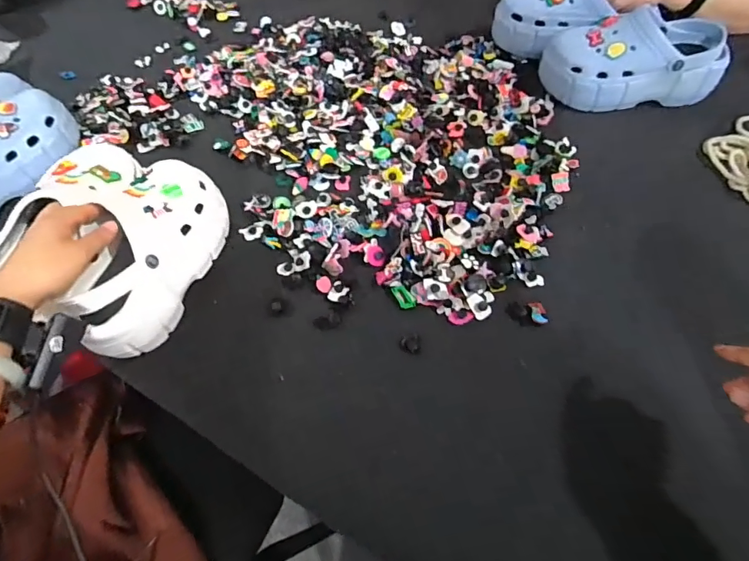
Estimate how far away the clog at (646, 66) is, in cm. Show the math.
Edge pixels: (538, 65), (730, 52)
Physical span ≈ 28.5 cm
Apparent span = √((730 - 538)² + (65 - 52)²) = 192 px
Focal length ≈ 450 px
Depth = focal length × physical span / apparent span = 450 × 28.5 / 192 = 66.8 cm
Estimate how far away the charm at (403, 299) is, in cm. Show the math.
Edge pixels: (397, 285), (411, 309)
Physical span ≈ 3.4 cm
Apparent span = √((411 - 397)² + (309 - 285)²) = 28 px
Depth = focal length × physical span / apparent span = 450 × 3.4 / 28 = 54.6 cm
